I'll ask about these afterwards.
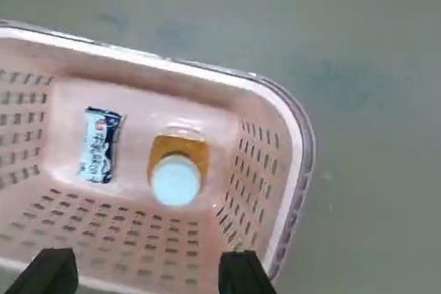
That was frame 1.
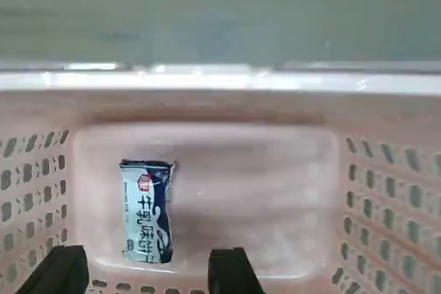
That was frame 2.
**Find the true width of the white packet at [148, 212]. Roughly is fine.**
Approx. 4 centimeters

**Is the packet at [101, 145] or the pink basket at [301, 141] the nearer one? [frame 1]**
The pink basket

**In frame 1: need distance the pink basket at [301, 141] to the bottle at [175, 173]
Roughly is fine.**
Approx. 10 centimeters

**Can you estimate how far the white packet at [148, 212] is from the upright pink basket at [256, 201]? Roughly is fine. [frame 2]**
Approx. 9 centimeters

